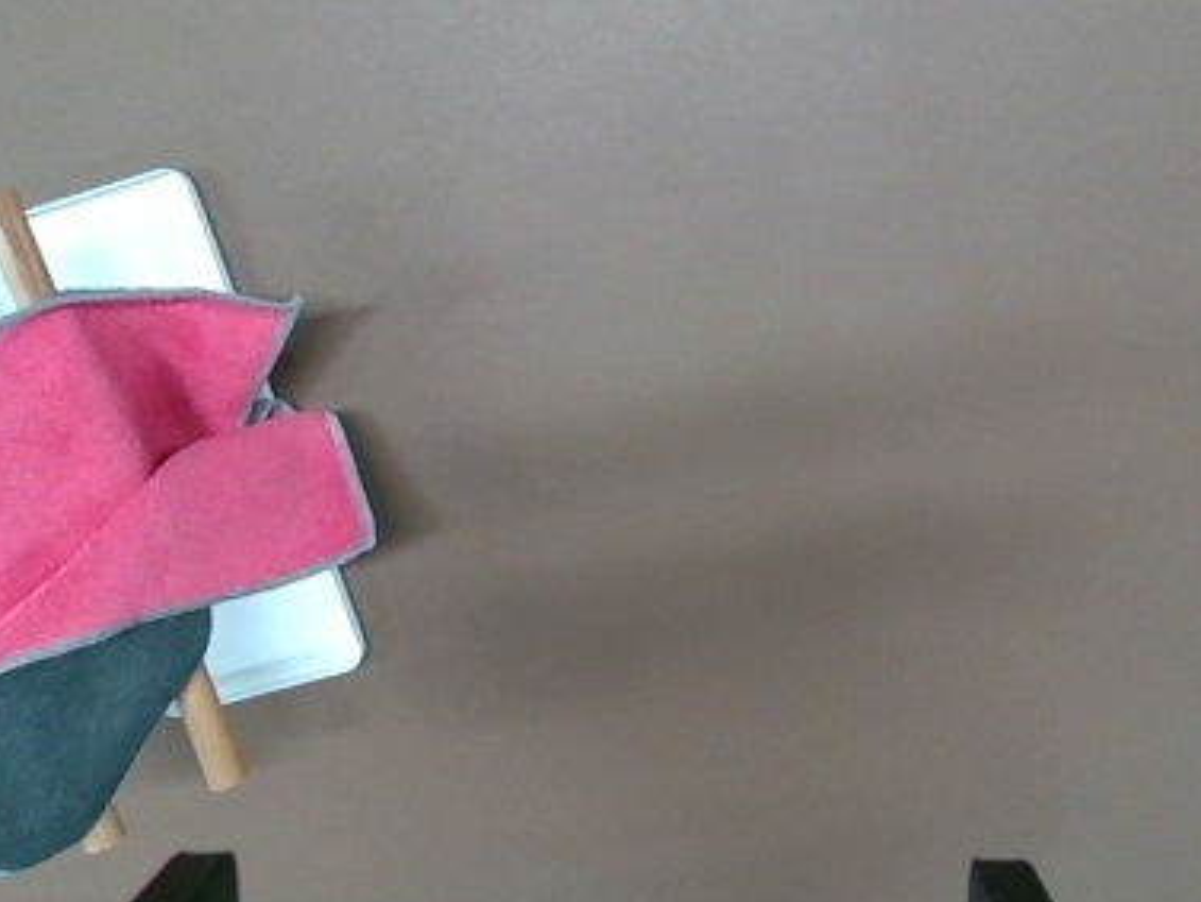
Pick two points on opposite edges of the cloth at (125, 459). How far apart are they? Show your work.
Real size: about 17.0 cm
Opposite edges: (119, 295), (136, 754)
Size in pixels = sqrt((136 - 119)^2 + (754 - 295)^2) = 459 px
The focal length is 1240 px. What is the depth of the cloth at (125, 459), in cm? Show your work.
Distance = focal length * real size / size in pixels = 1240 * 17.0 / 459 = 45.9 cm
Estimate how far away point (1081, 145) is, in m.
0.515
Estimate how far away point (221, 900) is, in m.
0.145
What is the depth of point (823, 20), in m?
0.506
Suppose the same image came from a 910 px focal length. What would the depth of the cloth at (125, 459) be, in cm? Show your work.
Distance = focal length * real size / size in pixels = 910 * 17.0 / 459 = 33.7 cm
